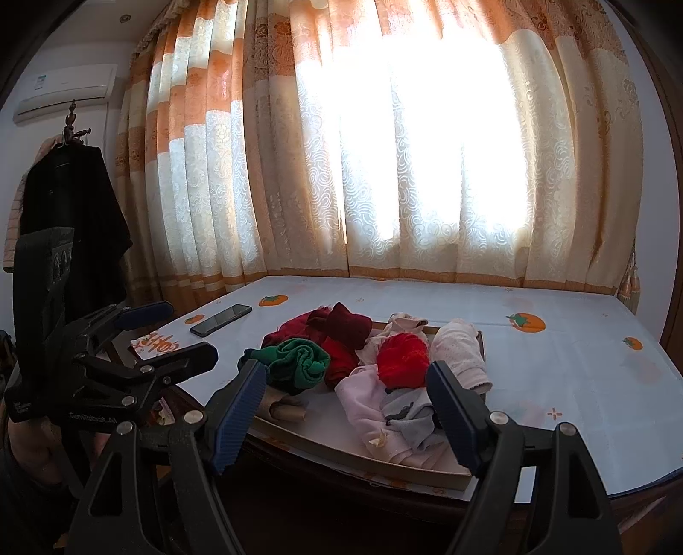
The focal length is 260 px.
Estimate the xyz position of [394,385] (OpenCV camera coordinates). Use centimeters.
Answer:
(5.3, 9.7, 25.8)

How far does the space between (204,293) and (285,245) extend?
1.785ft

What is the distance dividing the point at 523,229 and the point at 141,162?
6.385 ft

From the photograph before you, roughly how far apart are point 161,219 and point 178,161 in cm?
39.3

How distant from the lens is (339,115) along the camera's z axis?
0.557 m

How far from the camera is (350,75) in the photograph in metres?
0.483

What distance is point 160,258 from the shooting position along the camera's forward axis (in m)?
1.286

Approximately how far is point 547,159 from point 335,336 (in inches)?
22.90

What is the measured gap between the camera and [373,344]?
32.7cm

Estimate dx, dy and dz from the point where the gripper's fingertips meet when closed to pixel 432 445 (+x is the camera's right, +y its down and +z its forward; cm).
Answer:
(8.0, 10.3, 7.2)

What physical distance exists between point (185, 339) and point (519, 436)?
2.040ft

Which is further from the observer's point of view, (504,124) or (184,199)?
(184,199)

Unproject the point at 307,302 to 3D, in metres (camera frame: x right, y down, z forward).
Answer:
(-0.088, 0.026, 0.654)

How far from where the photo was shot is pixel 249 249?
0.938 meters

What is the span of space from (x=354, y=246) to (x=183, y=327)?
1.711 feet

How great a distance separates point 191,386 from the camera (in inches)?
13.61

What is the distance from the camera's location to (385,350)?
0.966 ft

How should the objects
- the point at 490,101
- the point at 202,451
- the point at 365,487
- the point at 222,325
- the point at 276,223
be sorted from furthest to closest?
the point at 276,223, the point at 222,325, the point at 490,101, the point at 365,487, the point at 202,451

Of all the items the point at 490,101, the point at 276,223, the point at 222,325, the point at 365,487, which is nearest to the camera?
the point at 365,487

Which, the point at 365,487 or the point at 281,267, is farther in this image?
the point at 281,267

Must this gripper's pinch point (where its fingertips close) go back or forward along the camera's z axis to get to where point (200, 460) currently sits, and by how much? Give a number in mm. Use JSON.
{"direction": "back", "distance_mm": 73}

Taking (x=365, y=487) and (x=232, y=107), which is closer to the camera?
(x=365, y=487)

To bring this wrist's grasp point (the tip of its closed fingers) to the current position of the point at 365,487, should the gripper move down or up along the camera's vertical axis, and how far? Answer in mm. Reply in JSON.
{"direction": "down", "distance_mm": 147}

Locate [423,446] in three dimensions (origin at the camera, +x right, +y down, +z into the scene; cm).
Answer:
(7.1, 13.7, 19.8)

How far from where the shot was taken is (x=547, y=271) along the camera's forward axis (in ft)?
1.682

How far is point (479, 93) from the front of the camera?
37.8 centimetres

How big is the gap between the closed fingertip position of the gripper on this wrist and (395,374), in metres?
0.148
